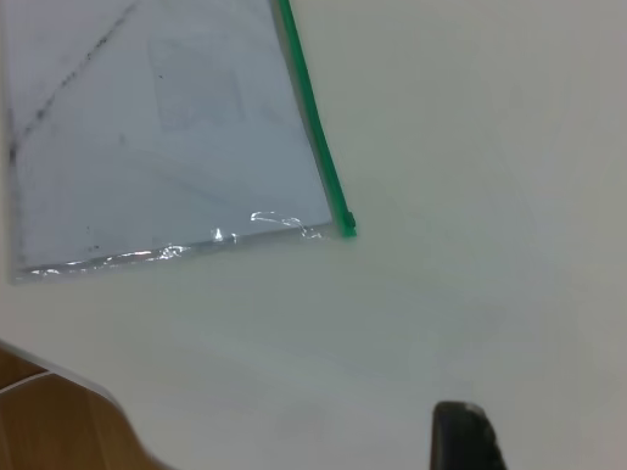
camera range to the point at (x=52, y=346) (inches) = 18.6
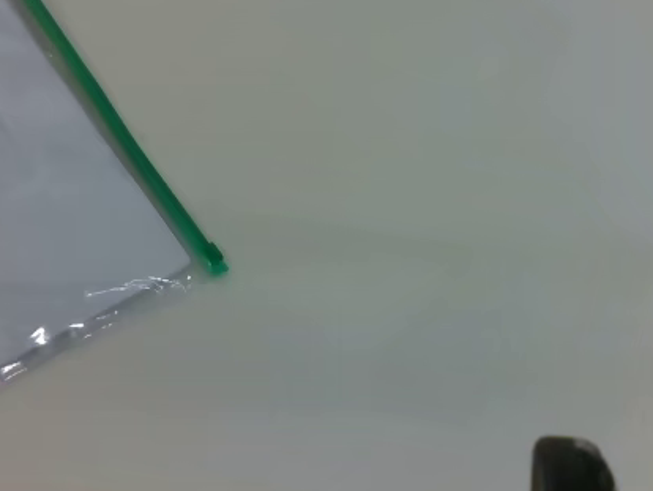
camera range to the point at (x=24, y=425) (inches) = 19.1
